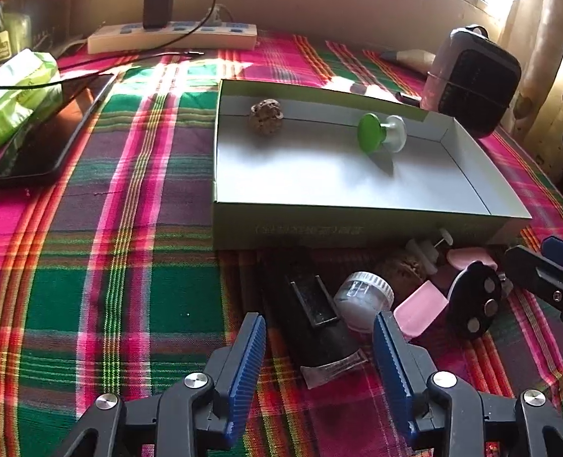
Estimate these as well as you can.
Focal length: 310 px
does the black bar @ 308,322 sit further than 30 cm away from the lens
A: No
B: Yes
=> A
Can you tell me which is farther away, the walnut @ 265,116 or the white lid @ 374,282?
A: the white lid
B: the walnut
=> B
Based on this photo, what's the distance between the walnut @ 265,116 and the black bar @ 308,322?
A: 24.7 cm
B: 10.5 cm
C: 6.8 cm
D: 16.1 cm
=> D
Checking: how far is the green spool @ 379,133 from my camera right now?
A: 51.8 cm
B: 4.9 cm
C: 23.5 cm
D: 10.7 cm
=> C
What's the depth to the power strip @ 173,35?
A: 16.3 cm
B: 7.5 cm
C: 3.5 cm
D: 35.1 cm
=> D
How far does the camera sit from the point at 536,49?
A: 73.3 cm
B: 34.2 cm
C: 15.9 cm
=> B
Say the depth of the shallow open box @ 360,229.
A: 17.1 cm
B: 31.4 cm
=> A
